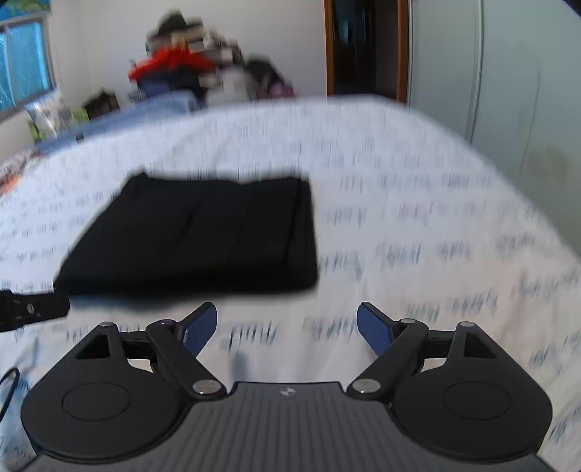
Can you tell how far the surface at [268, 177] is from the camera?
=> I'd estimate 29.7 centimetres.
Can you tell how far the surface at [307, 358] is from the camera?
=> I'd estimate 16.2 centimetres.
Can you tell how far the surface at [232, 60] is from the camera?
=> I'd estimate 179.9 centimetres.
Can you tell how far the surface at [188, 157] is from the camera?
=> I'd estimate 44.2 centimetres.
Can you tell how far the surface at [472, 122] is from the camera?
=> I'd estimate 70.7 centimetres.
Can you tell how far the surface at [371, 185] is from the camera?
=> I'd estimate 32.2 centimetres.
